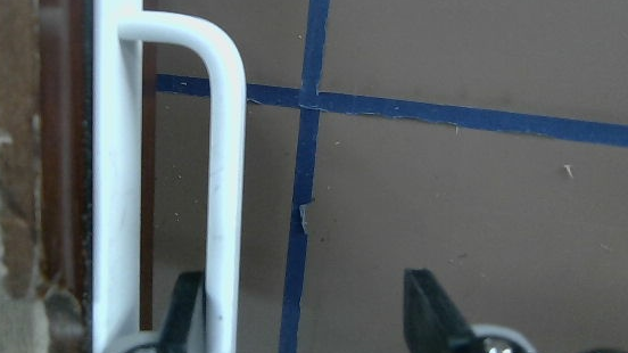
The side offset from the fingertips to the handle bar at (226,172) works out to 2.2 cm to the left.
